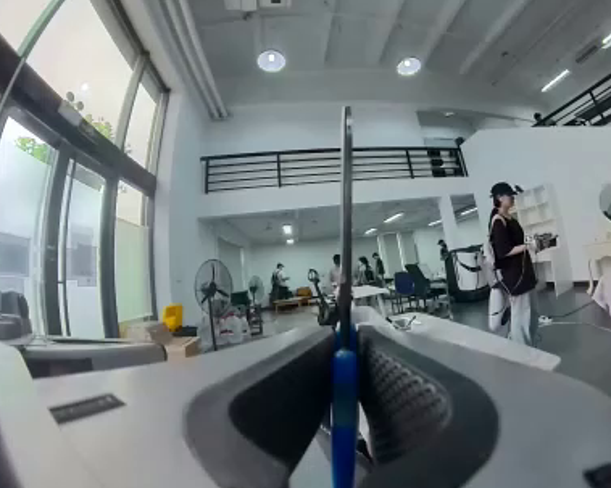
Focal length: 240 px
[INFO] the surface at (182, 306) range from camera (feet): 11.7
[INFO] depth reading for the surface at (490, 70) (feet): 13.8
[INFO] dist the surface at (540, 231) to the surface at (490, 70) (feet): 15.5
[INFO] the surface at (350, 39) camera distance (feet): 13.5
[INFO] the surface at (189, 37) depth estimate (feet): 9.5
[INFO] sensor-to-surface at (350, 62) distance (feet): 15.6
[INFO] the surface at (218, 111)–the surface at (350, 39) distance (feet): 10.9
